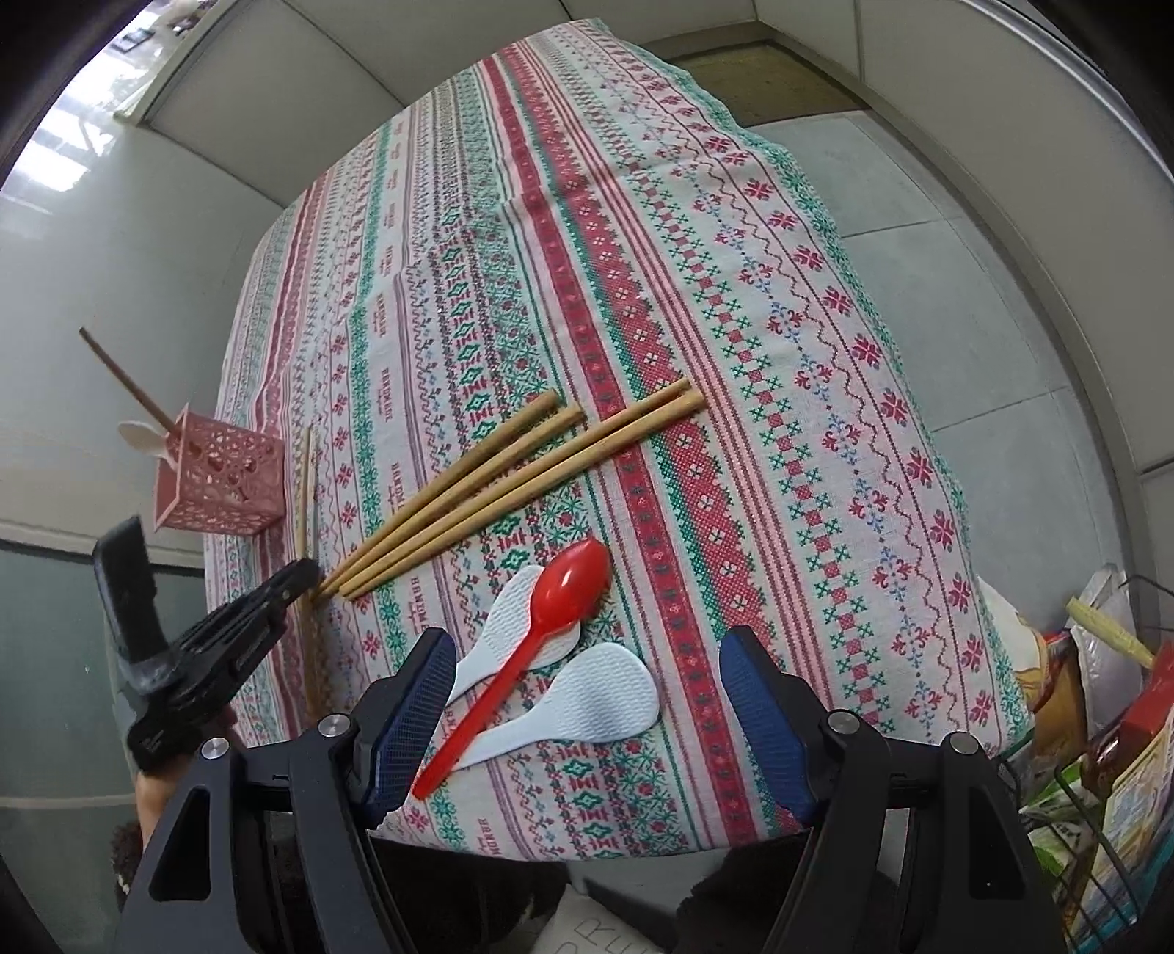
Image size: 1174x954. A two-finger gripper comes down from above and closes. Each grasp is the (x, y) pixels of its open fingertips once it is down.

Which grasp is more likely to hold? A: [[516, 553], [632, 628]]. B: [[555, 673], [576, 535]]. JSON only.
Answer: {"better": "A", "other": "slips"}

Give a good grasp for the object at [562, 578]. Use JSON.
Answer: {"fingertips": [[508, 579], [630, 633]]}

